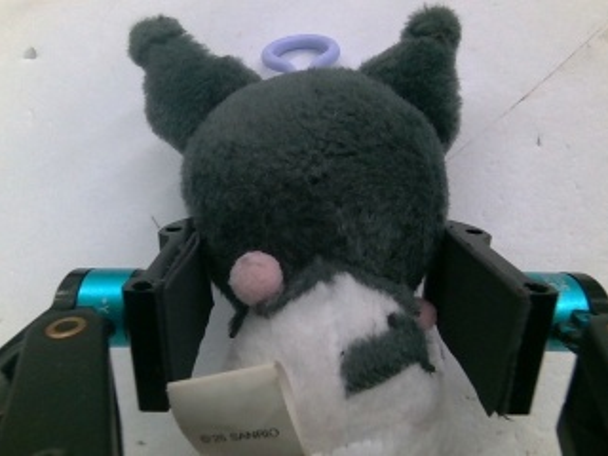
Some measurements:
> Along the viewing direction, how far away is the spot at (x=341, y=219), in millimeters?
78 millimetres
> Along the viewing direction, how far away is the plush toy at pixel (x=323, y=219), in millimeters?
78 millimetres
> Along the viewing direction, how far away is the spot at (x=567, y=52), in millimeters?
147 millimetres
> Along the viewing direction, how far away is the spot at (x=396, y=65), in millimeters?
109 millimetres
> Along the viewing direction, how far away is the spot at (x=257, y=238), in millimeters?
79 millimetres
